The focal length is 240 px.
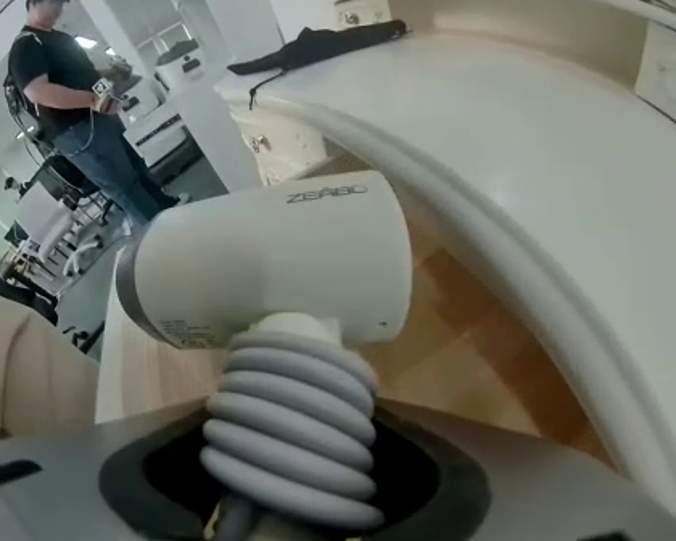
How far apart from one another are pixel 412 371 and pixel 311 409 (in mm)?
129

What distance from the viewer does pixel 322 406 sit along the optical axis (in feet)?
0.203

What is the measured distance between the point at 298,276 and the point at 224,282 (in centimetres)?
2.7

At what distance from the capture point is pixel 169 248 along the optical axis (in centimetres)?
8.1

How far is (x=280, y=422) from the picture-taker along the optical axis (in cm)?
5.7

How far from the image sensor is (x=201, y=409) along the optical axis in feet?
0.218

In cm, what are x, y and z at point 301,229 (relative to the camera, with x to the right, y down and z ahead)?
(-1.2, -1.4, 8.1)

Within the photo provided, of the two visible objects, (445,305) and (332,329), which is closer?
(332,329)

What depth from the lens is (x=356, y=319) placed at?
8.9cm

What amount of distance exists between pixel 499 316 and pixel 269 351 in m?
0.185

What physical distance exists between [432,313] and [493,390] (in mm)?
73

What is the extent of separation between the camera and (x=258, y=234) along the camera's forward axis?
0.265 ft

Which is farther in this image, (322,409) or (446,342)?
(446,342)

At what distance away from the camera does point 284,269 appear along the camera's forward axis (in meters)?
0.081

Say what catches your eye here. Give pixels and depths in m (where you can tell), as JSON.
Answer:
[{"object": "grey cord", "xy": [295, 429]}, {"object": "barrel", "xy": [269, 260], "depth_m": 0.080}]

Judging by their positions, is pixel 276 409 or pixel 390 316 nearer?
pixel 276 409

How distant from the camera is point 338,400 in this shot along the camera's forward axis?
0.215 ft

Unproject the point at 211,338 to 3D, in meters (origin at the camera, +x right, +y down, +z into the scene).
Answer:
(-0.052, 0.029, 0.090)
